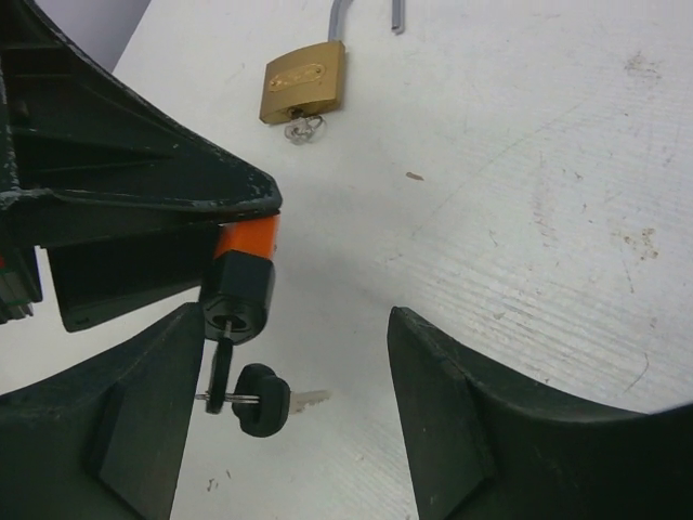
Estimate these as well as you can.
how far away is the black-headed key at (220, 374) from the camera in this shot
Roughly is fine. Around 155 mm.
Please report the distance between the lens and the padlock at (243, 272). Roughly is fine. That's 149 mm.
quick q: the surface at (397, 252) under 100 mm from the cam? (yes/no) no
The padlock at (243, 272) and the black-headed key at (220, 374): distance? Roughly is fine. It comes to 36 mm.
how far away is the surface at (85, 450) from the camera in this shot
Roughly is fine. Close to 65 mm.
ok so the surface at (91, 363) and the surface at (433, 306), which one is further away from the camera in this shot Probably the surface at (433, 306).
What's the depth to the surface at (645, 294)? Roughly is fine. That's 231 mm.
